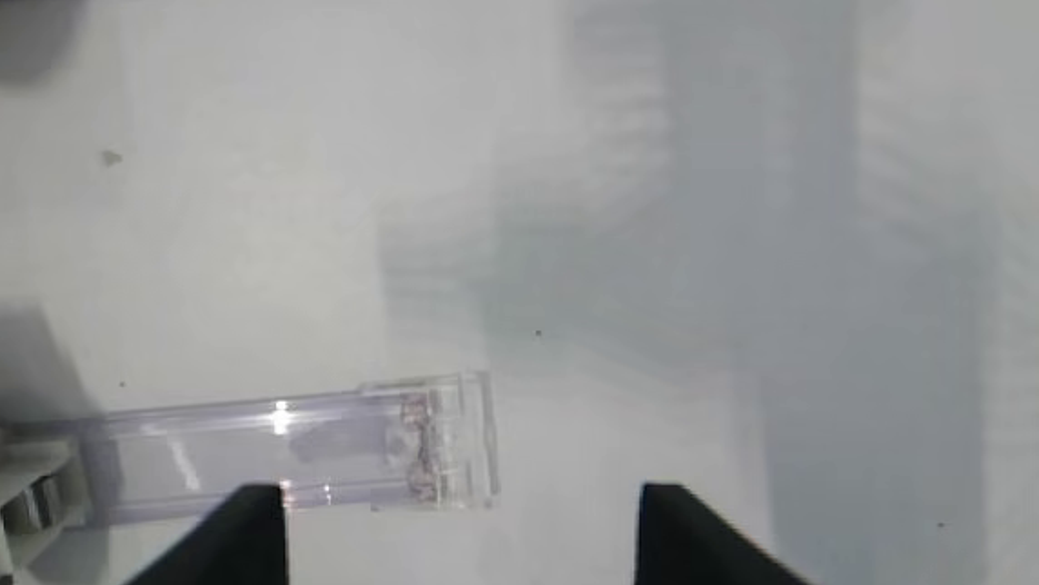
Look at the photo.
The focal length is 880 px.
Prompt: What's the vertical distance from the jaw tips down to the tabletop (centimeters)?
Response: The tips are 13.3 cm up.

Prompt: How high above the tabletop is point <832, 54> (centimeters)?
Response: Its height is 0.0 cm.

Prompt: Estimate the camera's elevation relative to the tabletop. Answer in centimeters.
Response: The camera is at 24.5 cm.

